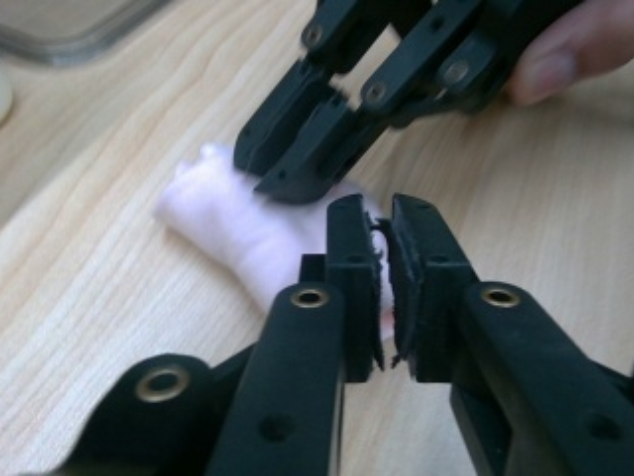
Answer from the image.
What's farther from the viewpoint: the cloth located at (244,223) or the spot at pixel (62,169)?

spot at pixel (62,169)

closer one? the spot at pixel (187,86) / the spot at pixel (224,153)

spot at pixel (224,153)

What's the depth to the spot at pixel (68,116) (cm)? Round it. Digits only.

21

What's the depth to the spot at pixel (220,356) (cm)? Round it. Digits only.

14

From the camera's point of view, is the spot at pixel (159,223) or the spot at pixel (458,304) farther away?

spot at pixel (159,223)

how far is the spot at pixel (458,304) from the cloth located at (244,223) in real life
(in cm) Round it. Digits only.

8

